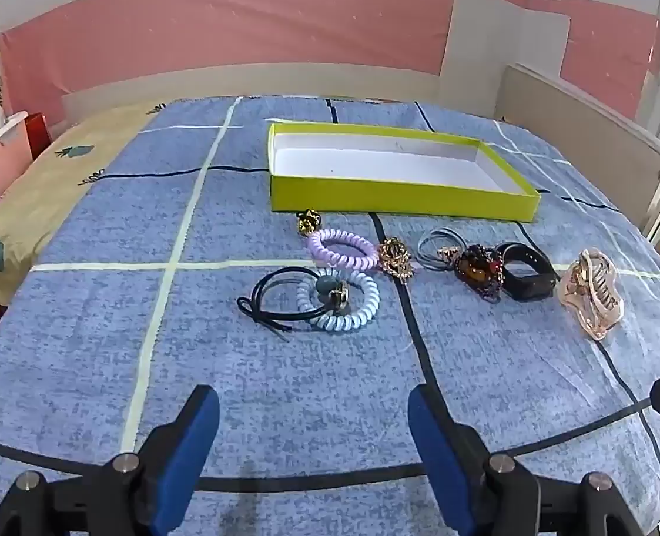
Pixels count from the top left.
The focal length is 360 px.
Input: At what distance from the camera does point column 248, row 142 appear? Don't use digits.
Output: forty-three centimetres
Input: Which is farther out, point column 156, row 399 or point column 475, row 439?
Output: point column 156, row 399
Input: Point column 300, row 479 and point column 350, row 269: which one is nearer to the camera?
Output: point column 300, row 479
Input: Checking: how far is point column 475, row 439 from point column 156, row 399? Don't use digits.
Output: sixteen centimetres
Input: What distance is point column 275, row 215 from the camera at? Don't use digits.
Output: thirty centimetres
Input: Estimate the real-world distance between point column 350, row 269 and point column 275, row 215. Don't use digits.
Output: nine centimetres
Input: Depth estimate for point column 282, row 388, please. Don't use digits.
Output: eighteen centimetres
